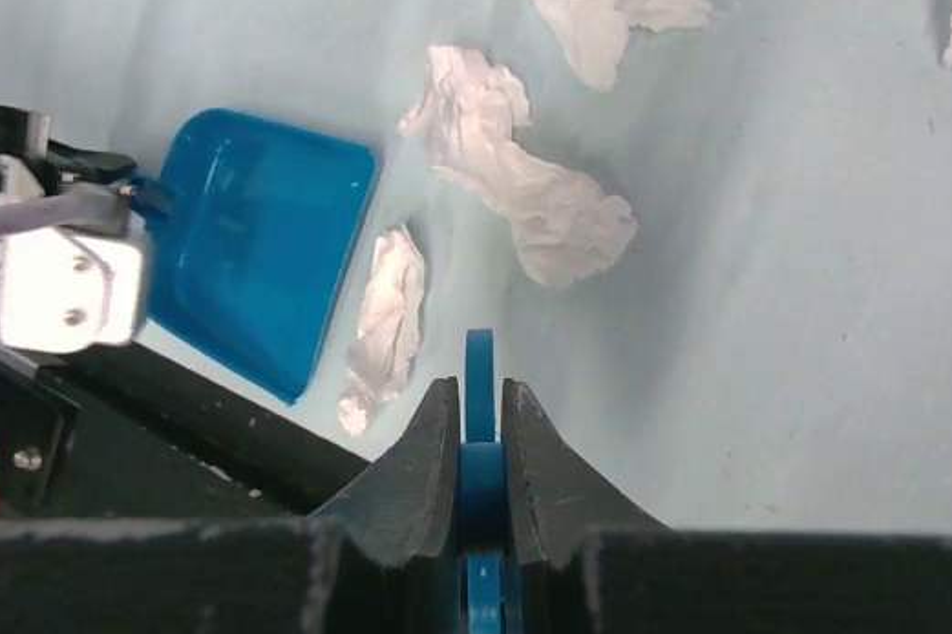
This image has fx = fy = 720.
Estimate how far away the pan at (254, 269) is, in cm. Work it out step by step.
Actual size ≈ 12.4 cm
Edges: (203, 352), (278, 123)
Size in the image = √((278 - 203)² + (352 - 123)²) = 241 px
Distance from the camera = focal length · actual size / size in the image = 720 · 12.4 / 241 = 37.0 cm
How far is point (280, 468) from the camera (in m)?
0.36
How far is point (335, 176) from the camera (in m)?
0.35
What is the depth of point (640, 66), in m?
0.30
